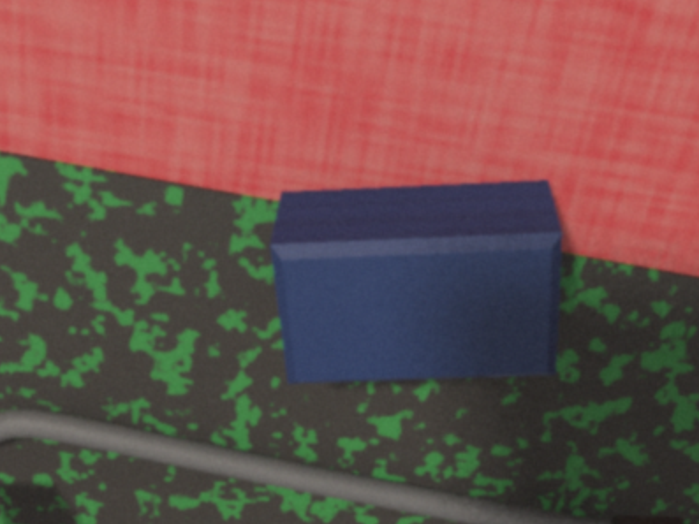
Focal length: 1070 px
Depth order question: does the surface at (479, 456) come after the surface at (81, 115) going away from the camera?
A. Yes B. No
A.
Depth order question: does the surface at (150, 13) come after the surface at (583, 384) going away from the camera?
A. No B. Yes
A.
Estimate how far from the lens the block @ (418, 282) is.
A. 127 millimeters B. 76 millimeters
A.
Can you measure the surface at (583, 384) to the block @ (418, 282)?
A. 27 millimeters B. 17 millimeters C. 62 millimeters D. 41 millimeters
D.
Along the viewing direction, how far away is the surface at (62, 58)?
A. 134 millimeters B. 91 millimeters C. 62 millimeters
A.
